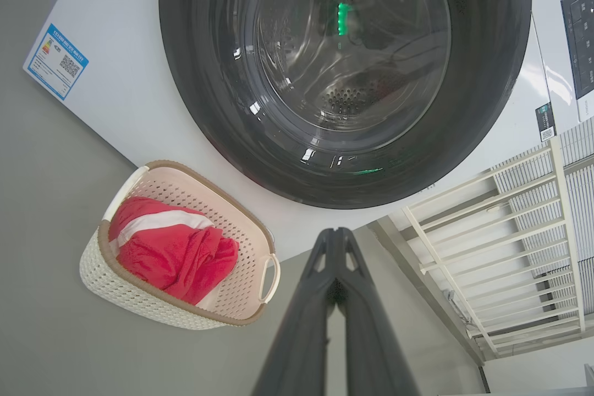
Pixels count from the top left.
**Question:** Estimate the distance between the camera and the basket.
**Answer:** 46.6 centimetres

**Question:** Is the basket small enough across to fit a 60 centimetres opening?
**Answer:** yes

